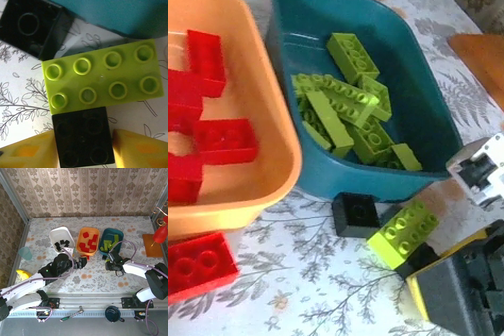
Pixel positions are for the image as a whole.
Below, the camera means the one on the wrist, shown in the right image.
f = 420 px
Tell me the distance from the viewpoint to the flat red plastic brick at pixel (183, 271).
[a] 253mm [b] 513mm
Answer: a
How far is the spot at pixel (390, 87) from where the picture was taken?
[a] 479mm [b] 1028mm [c] 223mm [d] 104mm
Answer: a
Give me the depth of the dark teal plastic tub at pixel (281, 37).
[a] 174mm [b] 41mm [c] 84mm [d] 359mm
Answer: d
How far apart are the dark teal plastic tub at pixel (281, 37) and the flat red plastic brick at pixel (183, 271) in real space, point to point?
[a] 61mm [b] 213mm [c] 140mm [d] 92mm
Answer: b
What distance separates the spot at pixel (187, 101) from the camera?
[a] 312mm [b] 147mm
Answer: a
